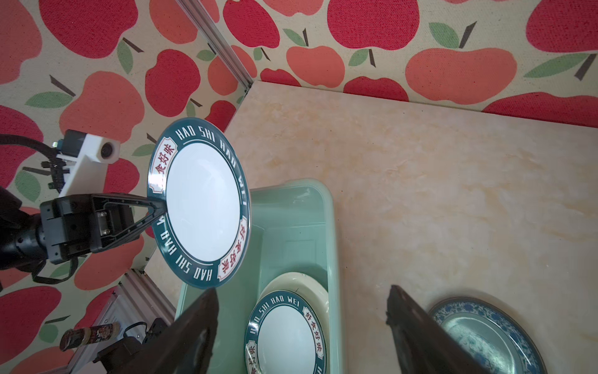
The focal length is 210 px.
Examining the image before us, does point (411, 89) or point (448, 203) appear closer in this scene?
point (448, 203)

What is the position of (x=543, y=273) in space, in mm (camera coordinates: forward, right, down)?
(337, 392, 140)

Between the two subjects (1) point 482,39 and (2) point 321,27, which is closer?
(1) point 482,39

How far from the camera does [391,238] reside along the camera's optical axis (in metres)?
0.43

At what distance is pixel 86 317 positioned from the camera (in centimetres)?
62.9

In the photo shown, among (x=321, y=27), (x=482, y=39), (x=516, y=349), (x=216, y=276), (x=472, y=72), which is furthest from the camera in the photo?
(x=321, y=27)

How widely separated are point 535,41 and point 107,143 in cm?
63.4

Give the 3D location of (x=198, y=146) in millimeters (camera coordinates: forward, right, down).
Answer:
(262, -128, -40)

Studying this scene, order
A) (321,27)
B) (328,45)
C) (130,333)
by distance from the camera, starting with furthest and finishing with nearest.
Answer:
1. (130,333)
2. (328,45)
3. (321,27)

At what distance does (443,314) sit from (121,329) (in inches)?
32.02

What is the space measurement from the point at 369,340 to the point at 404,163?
34.2 centimetres

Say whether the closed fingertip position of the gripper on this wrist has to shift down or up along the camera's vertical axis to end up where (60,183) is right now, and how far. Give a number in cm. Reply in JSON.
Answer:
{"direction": "up", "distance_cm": 4.7}

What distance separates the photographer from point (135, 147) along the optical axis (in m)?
0.60

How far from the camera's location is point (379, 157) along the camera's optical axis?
0.51 metres

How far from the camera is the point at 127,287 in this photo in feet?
2.12

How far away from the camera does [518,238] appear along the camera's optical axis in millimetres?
363

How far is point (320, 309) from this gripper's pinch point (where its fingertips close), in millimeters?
334

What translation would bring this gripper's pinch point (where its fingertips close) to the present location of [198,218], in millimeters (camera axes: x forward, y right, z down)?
(179, -134, -4)

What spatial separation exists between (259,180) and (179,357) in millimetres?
547

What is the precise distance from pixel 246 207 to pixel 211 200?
0.06m

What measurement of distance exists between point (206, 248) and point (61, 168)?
0.593 ft

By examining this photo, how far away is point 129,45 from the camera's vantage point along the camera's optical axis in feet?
1.72

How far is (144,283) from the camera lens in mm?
631

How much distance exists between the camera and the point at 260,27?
576 mm

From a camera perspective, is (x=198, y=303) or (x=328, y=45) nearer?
(x=198, y=303)

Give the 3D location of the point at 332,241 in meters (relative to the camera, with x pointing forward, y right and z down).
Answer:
(0.281, 0.044, 0.076)

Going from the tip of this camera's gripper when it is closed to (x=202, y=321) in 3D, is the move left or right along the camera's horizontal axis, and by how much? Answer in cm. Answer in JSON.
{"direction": "left", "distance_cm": 4.0}
